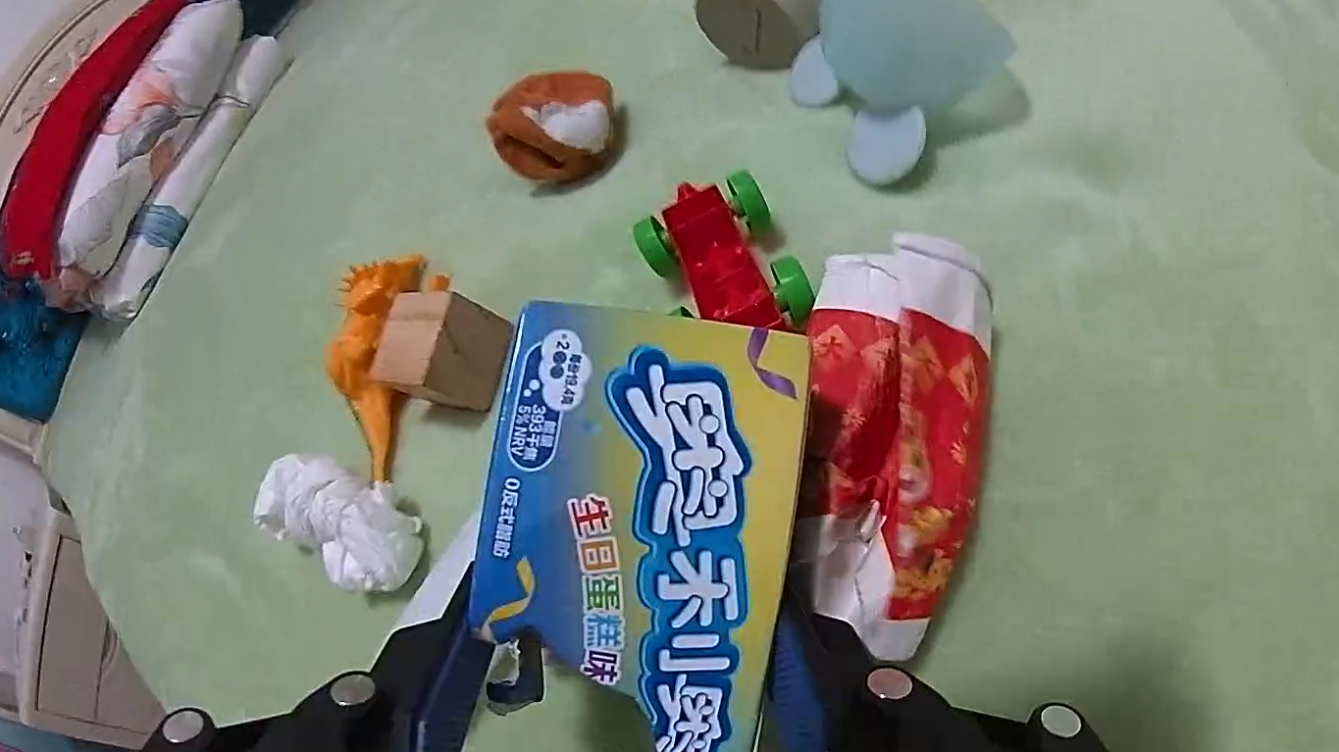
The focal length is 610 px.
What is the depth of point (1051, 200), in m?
0.133
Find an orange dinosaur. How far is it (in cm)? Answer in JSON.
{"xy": [369, 325], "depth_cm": 23.6}
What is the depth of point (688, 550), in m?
0.097
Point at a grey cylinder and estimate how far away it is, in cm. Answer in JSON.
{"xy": [766, 6], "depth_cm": 18.5}
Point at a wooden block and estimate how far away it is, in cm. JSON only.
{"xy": [442, 349], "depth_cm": 19.9}
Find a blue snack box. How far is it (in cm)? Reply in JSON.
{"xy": [668, 452], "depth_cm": 10.1}
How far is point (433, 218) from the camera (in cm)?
29.9
